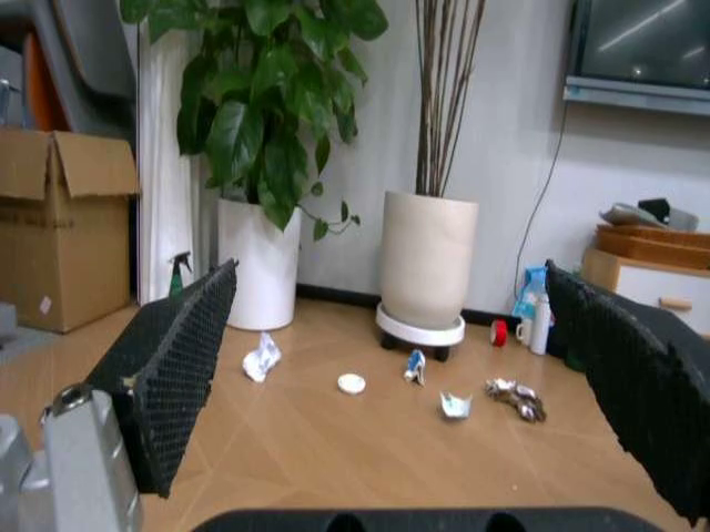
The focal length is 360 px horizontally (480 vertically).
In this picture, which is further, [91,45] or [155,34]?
[91,45]

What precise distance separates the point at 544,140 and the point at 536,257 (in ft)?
1.466

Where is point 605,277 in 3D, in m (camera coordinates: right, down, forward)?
(1.143, 0.027, 1.598)

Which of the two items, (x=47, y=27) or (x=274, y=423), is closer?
(x=274, y=423)

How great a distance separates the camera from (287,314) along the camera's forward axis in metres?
1.631

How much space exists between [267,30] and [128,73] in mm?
925

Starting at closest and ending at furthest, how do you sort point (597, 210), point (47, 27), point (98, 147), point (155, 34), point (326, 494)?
point (326, 494), point (155, 34), point (98, 147), point (47, 27), point (597, 210)

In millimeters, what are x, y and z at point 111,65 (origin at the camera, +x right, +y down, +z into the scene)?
(-1096, -697, 1609)

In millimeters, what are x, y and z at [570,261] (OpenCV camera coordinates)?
(1129, -33, 1833)

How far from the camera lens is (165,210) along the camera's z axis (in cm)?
149.9

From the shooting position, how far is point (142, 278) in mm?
1543

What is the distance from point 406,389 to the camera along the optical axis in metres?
1.246

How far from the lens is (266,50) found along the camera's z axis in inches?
49.71

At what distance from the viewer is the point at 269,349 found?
1278 millimetres

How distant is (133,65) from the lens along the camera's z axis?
1763 mm

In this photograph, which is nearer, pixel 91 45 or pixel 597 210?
pixel 91 45

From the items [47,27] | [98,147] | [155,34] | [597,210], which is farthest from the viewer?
[597,210]

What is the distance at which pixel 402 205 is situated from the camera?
1432 millimetres

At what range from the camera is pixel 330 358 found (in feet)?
4.595

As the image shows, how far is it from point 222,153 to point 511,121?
4.555 feet

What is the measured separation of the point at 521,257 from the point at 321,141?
112.8 cm

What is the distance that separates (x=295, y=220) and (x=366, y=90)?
2.254ft

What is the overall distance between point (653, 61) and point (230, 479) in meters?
2.109
